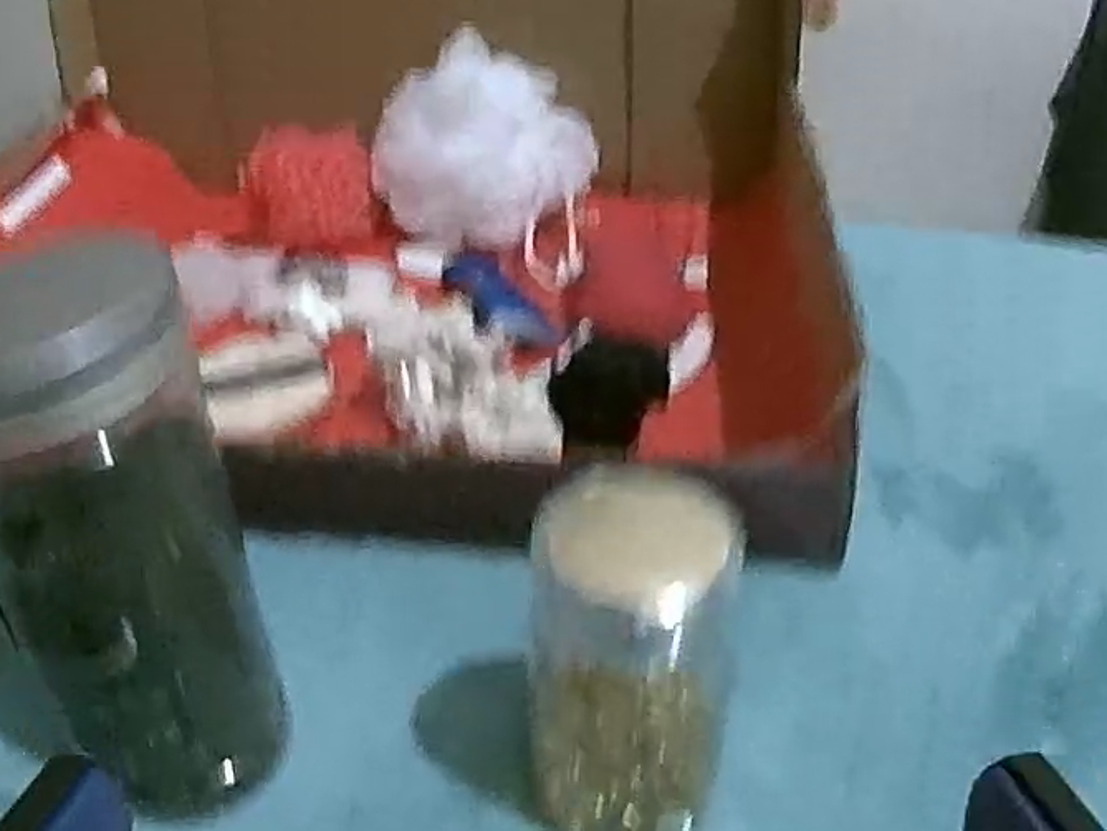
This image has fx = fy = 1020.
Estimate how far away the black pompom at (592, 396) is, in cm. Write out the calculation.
Actual span: about 3.7 cm
Opposite edges: (548, 391), (662, 406)
Span in pixels = sqrt((662 - 548)^2 + (406 - 391)^2) = 115 px
Distance from the camera = focal length * actual span / span in pixels = 1020 * 3.7 / 115 = 32.8 cm
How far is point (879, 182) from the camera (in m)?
1.277
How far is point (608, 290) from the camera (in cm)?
36.9
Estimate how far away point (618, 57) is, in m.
0.450
